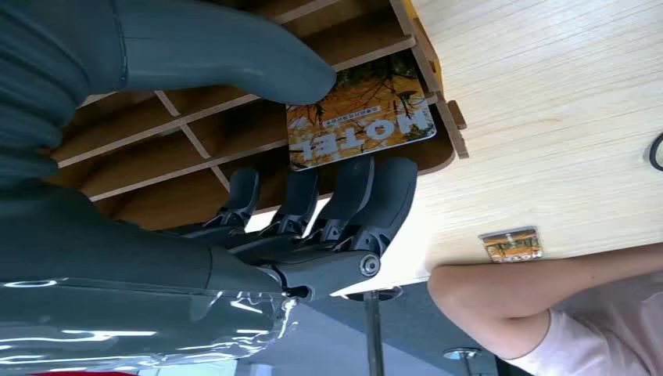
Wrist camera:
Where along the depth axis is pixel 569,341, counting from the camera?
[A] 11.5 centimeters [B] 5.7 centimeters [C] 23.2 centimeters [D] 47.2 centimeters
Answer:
D
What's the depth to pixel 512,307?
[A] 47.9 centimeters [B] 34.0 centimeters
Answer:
A
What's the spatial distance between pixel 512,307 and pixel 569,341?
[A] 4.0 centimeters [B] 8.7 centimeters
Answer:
B
